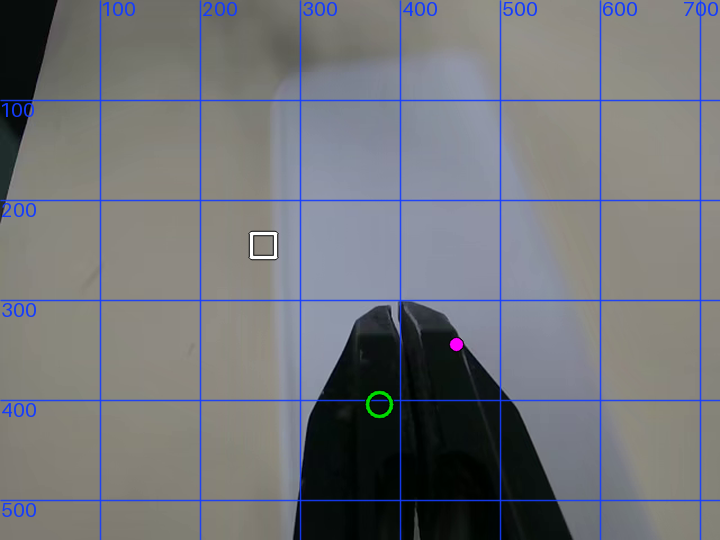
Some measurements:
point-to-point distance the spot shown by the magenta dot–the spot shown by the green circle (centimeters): 1.7
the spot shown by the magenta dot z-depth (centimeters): 7.3
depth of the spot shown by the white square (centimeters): 17.4
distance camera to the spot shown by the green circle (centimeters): 6.4
